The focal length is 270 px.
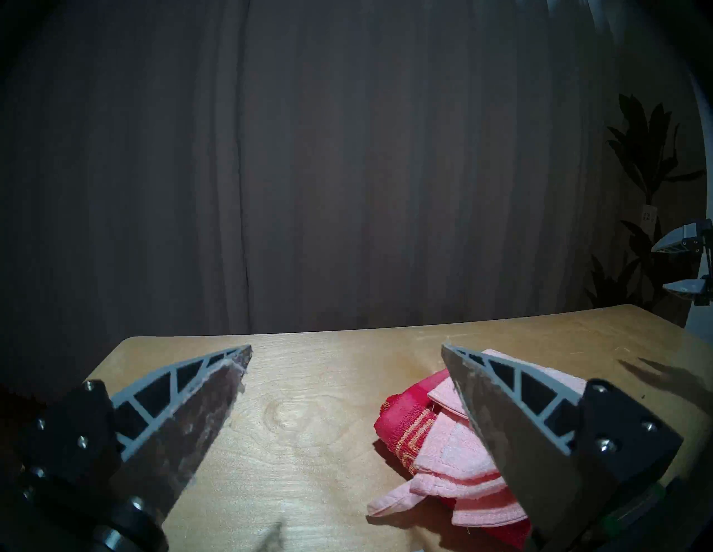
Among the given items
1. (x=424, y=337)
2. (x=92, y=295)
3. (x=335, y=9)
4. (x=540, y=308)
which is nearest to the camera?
(x=424, y=337)

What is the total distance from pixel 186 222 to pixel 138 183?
206mm

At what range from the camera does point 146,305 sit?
892 mm

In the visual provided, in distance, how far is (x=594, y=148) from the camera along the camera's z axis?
1035mm

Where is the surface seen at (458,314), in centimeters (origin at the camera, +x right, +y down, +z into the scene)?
(45.4, 17.1, 114.0)

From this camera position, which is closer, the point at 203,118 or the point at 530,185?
the point at 203,118

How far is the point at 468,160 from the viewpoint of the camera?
0.970 m

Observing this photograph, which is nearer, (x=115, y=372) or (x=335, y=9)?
(x=115, y=372)

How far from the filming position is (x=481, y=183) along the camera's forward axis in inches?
39.36

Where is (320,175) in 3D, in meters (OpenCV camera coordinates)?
(-0.109, -0.340, 0.912)

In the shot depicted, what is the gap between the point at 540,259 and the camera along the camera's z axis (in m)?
1.133

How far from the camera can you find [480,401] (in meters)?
0.081

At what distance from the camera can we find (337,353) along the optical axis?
0.399m

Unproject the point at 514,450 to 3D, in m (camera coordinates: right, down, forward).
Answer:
(0.044, 0.047, 0.064)

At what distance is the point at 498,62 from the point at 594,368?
3.640 ft

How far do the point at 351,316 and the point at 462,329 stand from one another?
2.045 ft

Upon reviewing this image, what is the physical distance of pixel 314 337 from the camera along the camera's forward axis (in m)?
0.445

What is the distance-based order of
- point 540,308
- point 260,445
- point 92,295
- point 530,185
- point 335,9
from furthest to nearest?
point 540,308
point 530,185
point 92,295
point 335,9
point 260,445

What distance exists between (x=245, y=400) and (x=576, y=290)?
1556 millimetres

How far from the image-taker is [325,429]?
263 millimetres

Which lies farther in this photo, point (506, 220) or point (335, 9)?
point (506, 220)

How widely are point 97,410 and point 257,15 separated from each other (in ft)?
3.761

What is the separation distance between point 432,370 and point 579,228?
1267 millimetres
